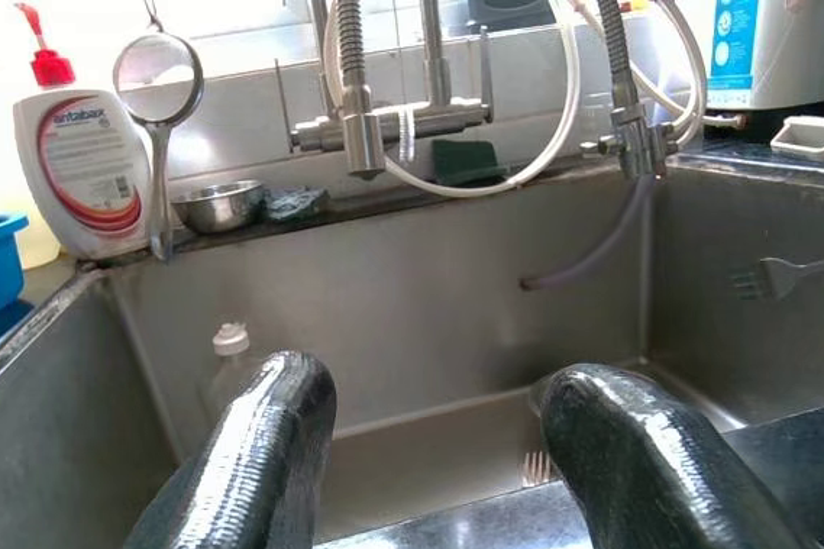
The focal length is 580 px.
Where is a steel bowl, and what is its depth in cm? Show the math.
Pixel: (229, 206)
Edge pixels: (179, 216), (264, 201)
Apparent size = sqrt((264 - 179)^2 + (216 - 201)^2) = 86 px
True size ≈ 7.5 cm
Depth = focal length * true size / apparent size = 580 * 7.5 / 86 = 50.6 cm
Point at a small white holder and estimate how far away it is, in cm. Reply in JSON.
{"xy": [817, 138], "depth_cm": 43.7}
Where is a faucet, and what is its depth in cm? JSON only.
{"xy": [358, 129], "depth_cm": 33.4}
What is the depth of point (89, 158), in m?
0.465
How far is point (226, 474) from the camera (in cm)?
6.2
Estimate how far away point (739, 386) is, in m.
0.510
